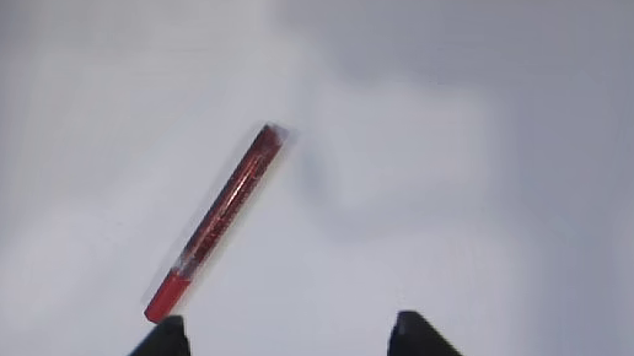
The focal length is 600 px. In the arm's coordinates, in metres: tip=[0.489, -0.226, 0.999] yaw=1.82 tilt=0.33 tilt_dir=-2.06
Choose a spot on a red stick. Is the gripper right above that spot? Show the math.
Red stick: at (216, 221)
Going straight down, the gripper lands at: (373, 174)
Error right in the picture ≈ -0.083 m
Error up in the picture ≈ -0.026 m
Picture right, in the arm's axes = (cos(yaw), sin(yaw)) = (cos(1.82), sin(1.82)) = (-0.247, 0.969)
Picture up, in the arm's axes = (-sin(yaw), cos(yaw)) = (-0.969, -0.247)
Move = error right × picture right + error up × picture up = -0.083 × (-0.247, 0.969) + (-0.026) × (-0.969, -0.247) = (0.046, -0.074) m
Goal = tip + move = (0.489, -0.226) + (0.046, -0.074) = (0.535, -0.300) m
Length of the move = √(0.046² + (-0.074)²) = 0.087 m
Lined up (within 0.02 m)? 0.087 ≥ 0.02, so no
